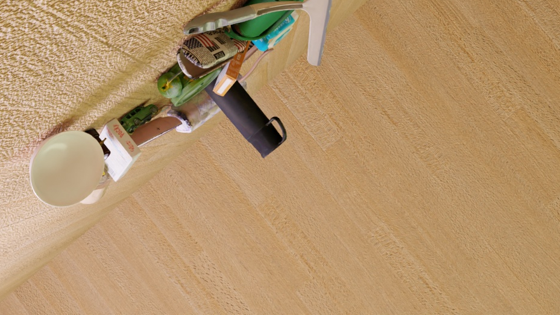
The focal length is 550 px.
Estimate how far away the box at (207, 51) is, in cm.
95.8
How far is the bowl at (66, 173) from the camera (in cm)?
84.5
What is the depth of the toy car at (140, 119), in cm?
111.1
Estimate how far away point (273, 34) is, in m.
1.20
